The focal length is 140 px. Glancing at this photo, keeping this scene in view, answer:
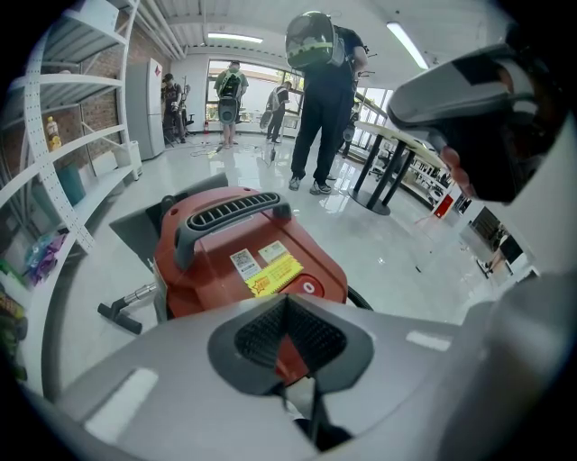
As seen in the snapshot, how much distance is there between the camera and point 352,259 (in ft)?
2.428

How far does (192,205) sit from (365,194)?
1864mm

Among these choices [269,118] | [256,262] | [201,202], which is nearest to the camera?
[256,262]

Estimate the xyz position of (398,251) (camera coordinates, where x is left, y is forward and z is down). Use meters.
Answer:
(-0.857, 0.880, 0.155)

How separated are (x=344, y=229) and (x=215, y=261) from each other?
949 millimetres

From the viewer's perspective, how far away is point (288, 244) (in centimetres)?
16.3

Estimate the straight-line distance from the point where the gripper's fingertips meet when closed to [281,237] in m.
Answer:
0.076

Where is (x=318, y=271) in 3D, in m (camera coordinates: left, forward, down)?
(-0.036, 0.149, 0.045)

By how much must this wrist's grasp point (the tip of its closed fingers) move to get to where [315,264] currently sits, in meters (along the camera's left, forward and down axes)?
(-0.026, 0.045, -0.015)

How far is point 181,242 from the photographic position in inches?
4.62

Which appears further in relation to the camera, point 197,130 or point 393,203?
point 197,130

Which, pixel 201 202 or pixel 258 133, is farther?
pixel 258 133

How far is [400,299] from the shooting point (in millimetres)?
585

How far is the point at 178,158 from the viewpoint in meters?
1.522

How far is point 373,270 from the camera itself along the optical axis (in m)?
0.706

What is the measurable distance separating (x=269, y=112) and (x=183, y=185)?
2880mm

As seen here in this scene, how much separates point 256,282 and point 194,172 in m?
1.595

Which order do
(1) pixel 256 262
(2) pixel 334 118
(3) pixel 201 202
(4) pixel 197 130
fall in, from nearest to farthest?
(1) pixel 256 262 < (3) pixel 201 202 < (2) pixel 334 118 < (4) pixel 197 130

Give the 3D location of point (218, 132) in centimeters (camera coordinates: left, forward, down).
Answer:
(227.6, 368.0, -330.6)

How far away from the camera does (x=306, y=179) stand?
1.507 metres

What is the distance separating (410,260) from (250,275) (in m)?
1.234

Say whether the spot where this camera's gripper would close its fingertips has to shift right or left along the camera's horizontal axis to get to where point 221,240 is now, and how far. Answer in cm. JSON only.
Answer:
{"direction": "left", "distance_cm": 8.2}

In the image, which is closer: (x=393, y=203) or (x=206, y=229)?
(x=206, y=229)

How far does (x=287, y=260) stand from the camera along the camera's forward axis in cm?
14.9

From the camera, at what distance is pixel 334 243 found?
810 mm

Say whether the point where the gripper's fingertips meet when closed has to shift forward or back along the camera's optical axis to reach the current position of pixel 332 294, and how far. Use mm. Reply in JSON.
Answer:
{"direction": "forward", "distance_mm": 29}

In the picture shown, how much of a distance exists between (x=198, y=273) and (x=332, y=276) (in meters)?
0.142
